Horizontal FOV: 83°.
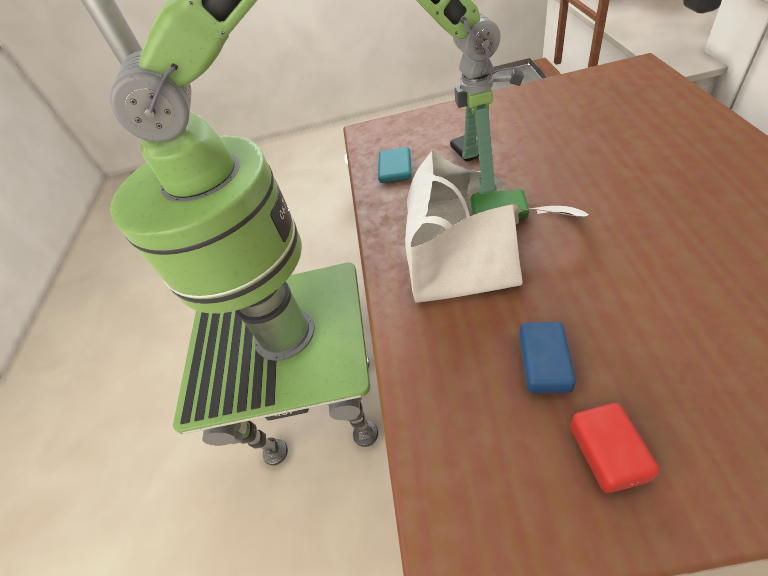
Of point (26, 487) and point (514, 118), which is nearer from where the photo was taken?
point (514, 118)

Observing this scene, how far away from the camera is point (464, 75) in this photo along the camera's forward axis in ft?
3.007

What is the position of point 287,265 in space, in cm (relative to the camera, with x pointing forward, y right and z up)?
(103.7, -23.1, 5.4)

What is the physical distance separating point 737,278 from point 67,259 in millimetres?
3327

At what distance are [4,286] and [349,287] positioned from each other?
2104 mm

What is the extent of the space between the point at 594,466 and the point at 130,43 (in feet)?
3.798

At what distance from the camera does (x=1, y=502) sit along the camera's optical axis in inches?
69.02

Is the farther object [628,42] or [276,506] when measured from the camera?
[628,42]

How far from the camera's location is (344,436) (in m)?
1.671

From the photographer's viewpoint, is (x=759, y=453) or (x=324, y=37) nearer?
(x=759, y=453)

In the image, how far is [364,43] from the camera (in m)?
2.904

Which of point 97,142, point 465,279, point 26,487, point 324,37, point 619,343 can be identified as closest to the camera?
point 619,343

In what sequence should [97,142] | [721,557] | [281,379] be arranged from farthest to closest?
[97,142] > [281,379] > [721,557]

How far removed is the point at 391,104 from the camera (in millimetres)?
3238

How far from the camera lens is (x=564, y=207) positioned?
3.899 feet

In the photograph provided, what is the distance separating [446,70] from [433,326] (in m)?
2.673

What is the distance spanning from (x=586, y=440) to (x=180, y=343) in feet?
6.326

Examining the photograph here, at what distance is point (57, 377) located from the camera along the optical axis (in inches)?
83.91

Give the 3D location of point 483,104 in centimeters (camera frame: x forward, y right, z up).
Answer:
(95.3, 21.9, 40.3)

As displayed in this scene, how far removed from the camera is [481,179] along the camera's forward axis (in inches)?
40.97

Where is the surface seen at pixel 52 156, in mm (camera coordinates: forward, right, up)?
(2876, -2197, 872)

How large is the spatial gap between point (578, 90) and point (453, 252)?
1.005 m

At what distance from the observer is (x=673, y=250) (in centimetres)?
104.3
